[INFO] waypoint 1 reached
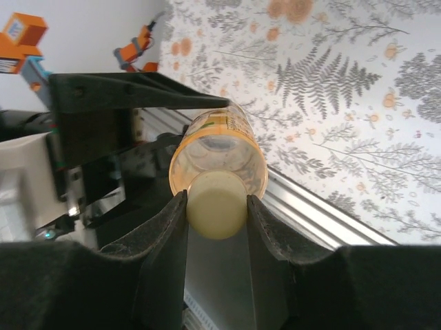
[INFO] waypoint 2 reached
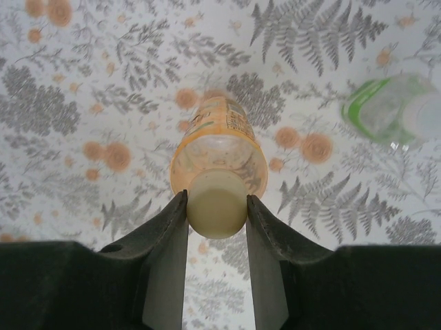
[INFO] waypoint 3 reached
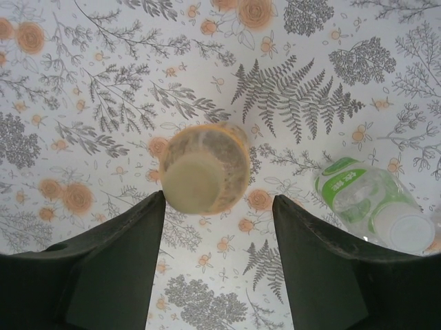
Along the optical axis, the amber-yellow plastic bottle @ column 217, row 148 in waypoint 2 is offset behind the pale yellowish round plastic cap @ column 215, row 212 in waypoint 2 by three centimetres.
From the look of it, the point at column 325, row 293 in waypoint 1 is five centimetres from the camera.
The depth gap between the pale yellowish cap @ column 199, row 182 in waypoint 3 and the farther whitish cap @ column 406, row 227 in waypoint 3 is three centimetres.
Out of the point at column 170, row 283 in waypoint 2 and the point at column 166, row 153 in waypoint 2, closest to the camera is the point at column 170, row 283 in waypoint 2.
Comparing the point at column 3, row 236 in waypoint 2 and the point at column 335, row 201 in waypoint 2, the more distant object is the point at column 3, row 236 in waypoint 2.
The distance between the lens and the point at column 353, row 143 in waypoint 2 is thirty-five centimetres.
